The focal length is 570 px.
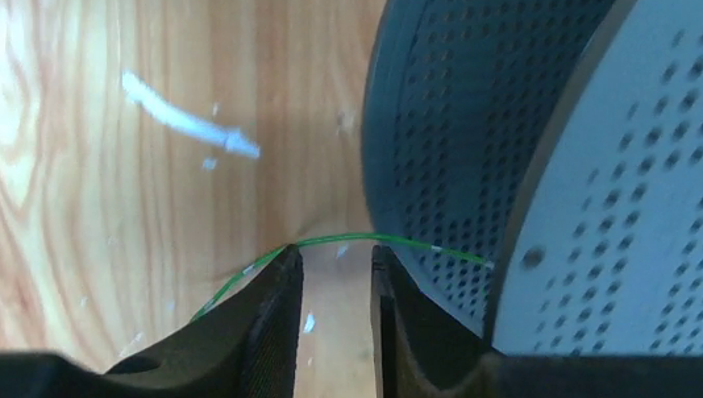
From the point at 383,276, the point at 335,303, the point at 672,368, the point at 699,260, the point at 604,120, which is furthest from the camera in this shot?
the point at 335,303

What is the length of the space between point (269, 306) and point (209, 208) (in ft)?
0.147

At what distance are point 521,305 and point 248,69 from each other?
2.96 inches

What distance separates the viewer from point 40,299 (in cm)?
13.6

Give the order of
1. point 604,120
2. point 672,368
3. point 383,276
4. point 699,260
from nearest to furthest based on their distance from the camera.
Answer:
1. point 672,368
2. point 604,120
3. point 699,260
4. point 383,276

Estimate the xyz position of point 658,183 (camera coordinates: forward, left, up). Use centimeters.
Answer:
(8.2, -4.5, 0.2)

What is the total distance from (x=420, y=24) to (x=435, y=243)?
6.4cm

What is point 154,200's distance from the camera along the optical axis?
0.132 metres

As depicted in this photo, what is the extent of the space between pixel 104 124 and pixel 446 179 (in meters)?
0.085

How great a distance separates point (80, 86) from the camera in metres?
0.115

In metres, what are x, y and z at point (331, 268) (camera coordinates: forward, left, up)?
(0.159, 0.006, -0.019)

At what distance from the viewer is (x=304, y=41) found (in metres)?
0.124

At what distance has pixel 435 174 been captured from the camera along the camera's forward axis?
15.0cm

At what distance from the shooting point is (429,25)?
0.128 m

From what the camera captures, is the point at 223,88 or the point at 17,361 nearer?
the point at 17,361

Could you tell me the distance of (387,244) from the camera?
15.9 centimetres

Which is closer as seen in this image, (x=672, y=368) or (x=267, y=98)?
(x=672, y=368)

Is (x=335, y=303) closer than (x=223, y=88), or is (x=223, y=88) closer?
(x=223, y=88)

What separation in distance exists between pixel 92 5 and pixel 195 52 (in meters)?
0.021

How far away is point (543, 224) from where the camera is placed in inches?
3.13

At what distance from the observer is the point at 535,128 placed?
0.152m

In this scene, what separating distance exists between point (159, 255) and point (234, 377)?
0.076m

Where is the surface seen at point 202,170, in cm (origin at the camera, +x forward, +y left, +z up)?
(13.2, 3.5, 0.7)
